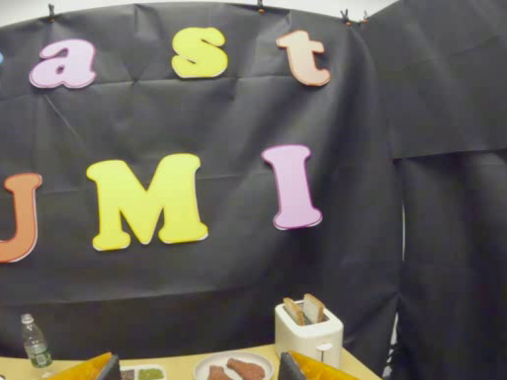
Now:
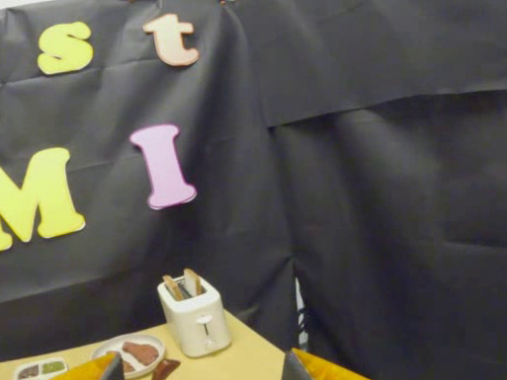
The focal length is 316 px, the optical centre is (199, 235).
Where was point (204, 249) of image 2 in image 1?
[319, 274]
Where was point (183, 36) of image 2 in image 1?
[315, 54]
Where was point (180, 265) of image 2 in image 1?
[298, 288]
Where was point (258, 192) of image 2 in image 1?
[379, 223]
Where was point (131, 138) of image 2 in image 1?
[264, 154]
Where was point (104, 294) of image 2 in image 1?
[215, 307]
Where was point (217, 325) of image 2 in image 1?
[334, 353]
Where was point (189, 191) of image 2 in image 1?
[315, 216]
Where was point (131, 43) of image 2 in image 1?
[265, 57]
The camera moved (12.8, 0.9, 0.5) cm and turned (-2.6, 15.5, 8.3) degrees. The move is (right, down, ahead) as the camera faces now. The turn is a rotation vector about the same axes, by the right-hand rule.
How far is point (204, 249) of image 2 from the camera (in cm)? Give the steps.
Same point in image 1: (319, 274)
Lens distortion: too large to triangulate
Estimated depth ≈ 112.5 cm
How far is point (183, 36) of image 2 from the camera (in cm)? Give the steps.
Same point in image 1: (315, 54)
Lens distortion: too large to triangulate
Estimated depth ≈ 107.5 cm
